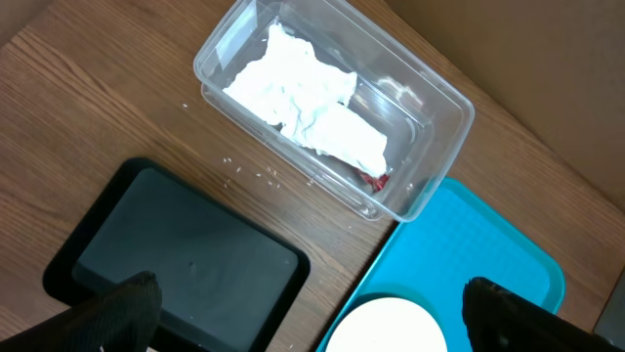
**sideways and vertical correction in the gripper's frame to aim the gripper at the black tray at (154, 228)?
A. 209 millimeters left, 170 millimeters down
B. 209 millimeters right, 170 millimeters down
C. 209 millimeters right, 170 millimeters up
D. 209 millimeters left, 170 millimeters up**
A

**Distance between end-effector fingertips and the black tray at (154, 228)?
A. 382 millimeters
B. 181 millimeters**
A

